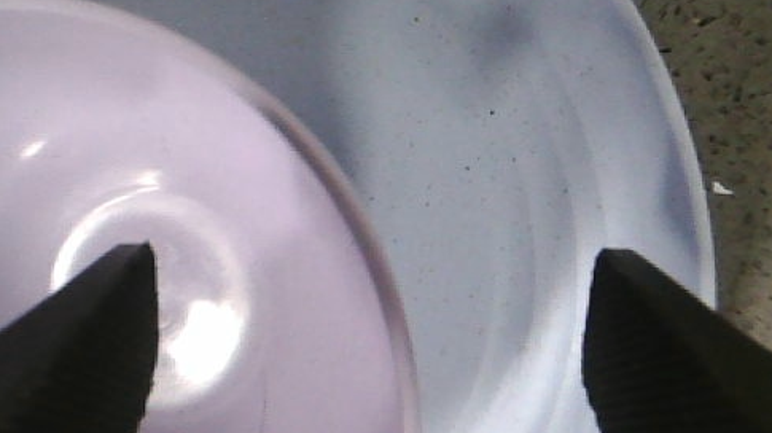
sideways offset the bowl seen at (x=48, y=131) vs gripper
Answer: left: 2.8 inches
